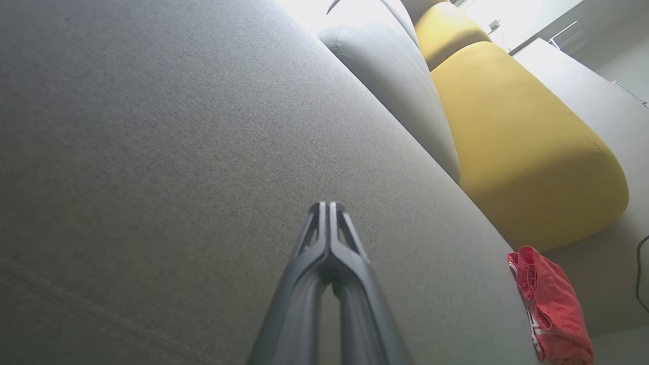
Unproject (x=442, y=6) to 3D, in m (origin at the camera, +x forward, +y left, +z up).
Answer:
(2.364, -1.001, 1.492)

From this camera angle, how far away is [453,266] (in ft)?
1.137

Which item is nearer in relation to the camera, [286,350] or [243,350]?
[286,350]

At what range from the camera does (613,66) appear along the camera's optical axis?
1.412 metres

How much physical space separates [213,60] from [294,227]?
15.4 centimetres

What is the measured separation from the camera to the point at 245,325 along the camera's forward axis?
0.166m

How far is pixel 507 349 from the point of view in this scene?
0.350 meters

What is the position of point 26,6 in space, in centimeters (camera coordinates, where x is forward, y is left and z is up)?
(15.9, 17.7, 10.5)

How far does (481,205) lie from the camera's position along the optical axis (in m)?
0.840

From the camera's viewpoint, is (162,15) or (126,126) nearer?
(126,126)

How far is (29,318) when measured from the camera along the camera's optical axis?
0.379 ft

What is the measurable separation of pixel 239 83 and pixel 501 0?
3.013 m

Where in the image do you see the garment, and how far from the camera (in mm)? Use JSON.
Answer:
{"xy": [555, 309], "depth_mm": 452}

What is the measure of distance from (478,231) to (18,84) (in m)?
0.562

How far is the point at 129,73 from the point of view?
0.589 feet

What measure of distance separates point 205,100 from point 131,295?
0.137 m

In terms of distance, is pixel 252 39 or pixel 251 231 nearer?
pixel 251 231

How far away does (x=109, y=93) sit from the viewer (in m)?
0.165
